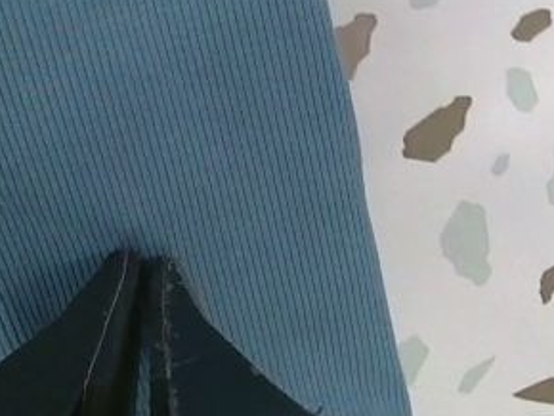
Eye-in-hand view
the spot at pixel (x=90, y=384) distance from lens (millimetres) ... 83
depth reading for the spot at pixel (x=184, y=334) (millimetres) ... 100
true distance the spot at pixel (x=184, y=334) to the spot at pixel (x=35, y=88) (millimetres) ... 58
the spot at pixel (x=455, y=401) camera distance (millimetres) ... 195
